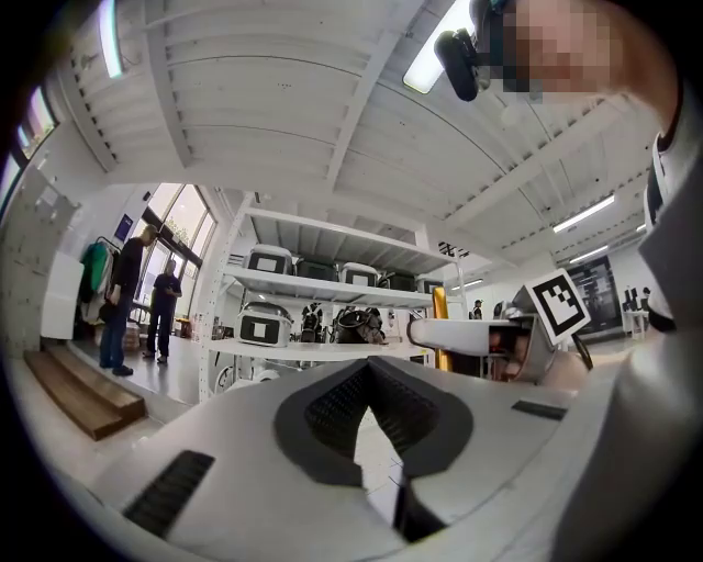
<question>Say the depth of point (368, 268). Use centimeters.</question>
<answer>129.3</answer>
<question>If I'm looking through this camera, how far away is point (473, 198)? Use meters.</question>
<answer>1.912</answer>
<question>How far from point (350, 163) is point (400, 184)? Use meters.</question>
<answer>0.670</answer>
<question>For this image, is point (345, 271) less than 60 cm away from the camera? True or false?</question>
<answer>False</answer>
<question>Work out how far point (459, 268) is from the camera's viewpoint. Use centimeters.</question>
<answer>152.0</answer>
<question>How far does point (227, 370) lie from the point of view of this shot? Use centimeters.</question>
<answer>110.0</answer>
